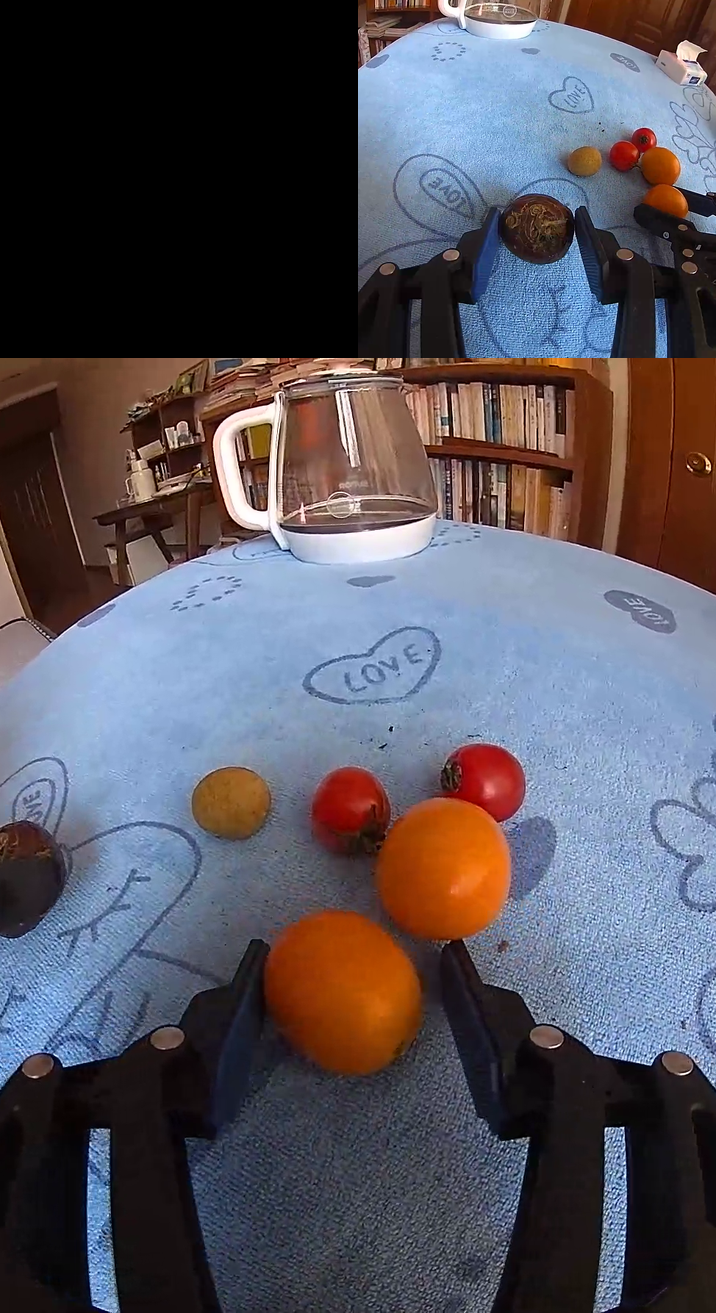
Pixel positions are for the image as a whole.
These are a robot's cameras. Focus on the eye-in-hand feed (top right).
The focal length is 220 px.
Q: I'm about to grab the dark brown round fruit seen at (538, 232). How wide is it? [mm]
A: 40
